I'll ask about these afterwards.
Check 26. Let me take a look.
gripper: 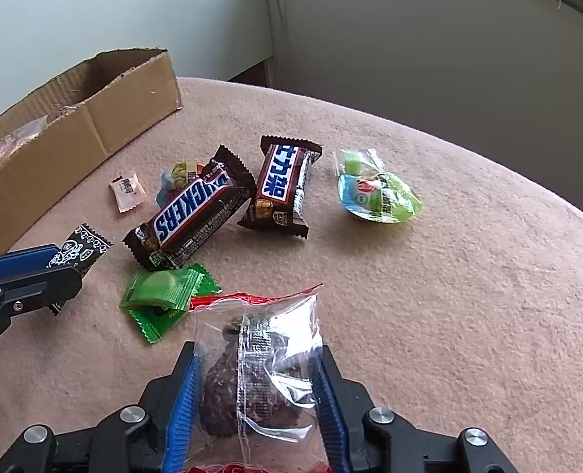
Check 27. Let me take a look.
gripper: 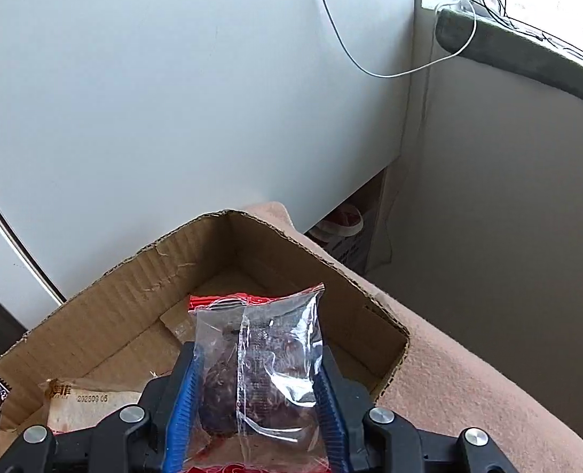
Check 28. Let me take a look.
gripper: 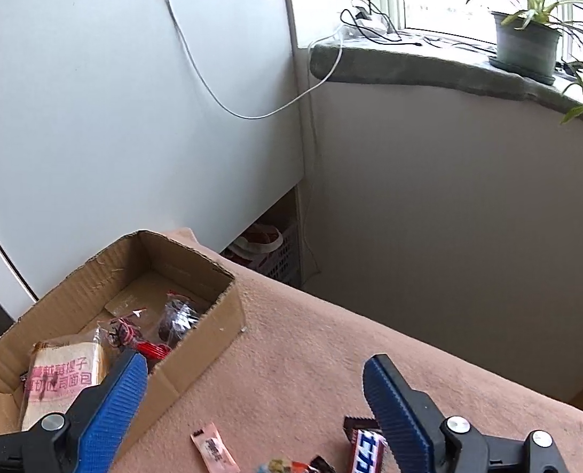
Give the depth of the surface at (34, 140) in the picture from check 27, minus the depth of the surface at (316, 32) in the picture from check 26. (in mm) -480
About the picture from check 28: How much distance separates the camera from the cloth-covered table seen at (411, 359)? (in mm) 269
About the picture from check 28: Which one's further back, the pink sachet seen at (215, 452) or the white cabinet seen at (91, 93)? white cabinet
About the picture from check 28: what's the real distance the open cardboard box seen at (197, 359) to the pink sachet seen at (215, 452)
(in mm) 81
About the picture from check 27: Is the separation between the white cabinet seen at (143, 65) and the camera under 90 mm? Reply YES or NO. NO
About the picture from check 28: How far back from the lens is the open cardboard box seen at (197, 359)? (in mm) 254
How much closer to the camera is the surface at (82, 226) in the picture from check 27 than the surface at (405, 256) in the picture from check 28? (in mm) 538
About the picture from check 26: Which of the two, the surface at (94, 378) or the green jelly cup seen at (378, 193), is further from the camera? green jelly cup seen at (378, 193)
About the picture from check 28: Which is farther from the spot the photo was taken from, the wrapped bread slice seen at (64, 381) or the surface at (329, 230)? surface at (329, 230)
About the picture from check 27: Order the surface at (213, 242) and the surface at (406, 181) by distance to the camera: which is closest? surface at (213, 242)
